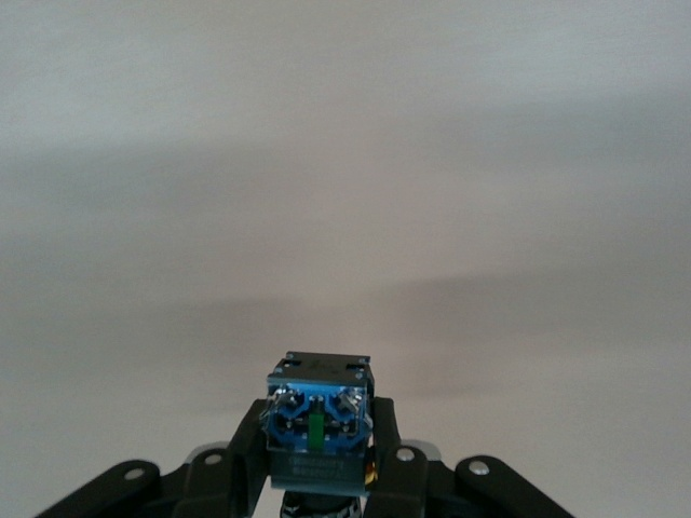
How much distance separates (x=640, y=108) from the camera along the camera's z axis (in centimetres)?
20.6

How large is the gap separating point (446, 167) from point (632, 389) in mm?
191

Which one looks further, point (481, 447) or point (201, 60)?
point (481, 447)

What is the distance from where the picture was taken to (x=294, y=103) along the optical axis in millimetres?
203

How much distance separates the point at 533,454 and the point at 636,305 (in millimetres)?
120

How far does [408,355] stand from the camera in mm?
254

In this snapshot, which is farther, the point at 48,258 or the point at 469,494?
the point at 48,258

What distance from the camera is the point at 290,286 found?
0.777 feet

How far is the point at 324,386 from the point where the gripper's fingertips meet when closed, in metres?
0.040

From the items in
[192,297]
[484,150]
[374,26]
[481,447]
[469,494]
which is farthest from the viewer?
[481,447]

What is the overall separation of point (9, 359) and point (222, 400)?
12.9 cm

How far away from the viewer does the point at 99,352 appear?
9.81 inches

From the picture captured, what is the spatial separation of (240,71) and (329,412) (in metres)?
0.160

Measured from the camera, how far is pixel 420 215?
0.733ft

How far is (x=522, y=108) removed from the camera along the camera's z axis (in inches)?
8.07

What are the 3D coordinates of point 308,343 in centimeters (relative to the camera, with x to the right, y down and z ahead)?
(-2.4, 4.8, 25.0)

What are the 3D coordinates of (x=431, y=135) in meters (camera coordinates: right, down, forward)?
(0.041, -0.064, 0.209)

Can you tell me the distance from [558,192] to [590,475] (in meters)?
0.206

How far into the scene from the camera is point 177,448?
0.904ft

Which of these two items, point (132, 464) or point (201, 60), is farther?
point (201, 60)

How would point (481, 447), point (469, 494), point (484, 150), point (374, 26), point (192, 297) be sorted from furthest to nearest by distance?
point (481, 447) → point (192, 297) → point (484, 150) → point (374, 26) → point (469, 494)

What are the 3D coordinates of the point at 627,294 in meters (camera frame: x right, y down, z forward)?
(0.162, 0.018, 0.241)

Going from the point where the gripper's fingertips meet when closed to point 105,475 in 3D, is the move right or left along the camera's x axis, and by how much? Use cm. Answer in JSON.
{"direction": "left", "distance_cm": 5.3}

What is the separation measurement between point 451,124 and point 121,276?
0.642 feet

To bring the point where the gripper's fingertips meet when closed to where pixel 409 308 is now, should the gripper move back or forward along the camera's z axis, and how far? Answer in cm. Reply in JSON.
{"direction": "forward", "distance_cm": 7.8}

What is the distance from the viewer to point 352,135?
20.8cm

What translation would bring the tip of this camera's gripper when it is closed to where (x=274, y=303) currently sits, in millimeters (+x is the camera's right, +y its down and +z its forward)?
(-32, -39, 76)
